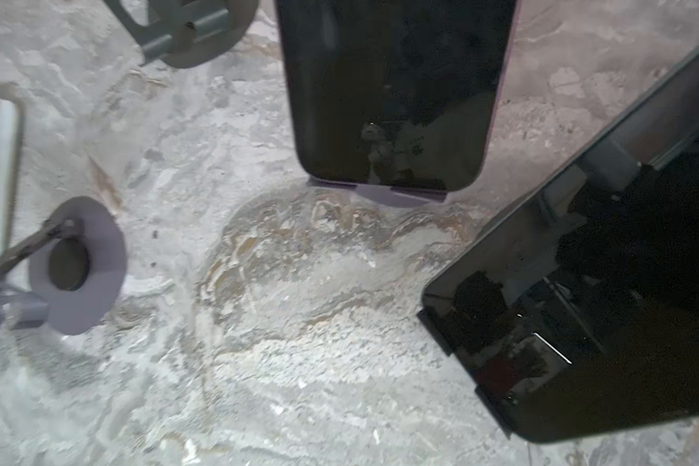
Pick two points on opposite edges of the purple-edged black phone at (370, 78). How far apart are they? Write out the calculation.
Actual size ≈ 6.9 cm
Edge pixels: (285, 78), (501, 78)
Apparent size = 501 - 285 = 216 px
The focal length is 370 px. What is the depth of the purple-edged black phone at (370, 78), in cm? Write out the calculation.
Distance = focal length · actual size / apparent size = 370 · 6.9 / 216 = 11.8 cm
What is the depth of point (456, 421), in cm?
17.3
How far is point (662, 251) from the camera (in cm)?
9.1
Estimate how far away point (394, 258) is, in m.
0.187
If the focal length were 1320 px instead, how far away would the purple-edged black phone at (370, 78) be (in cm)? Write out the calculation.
Distance = focal length · actual size / apparent size = 1320 · 6.9 / 216 = 42.2 cm
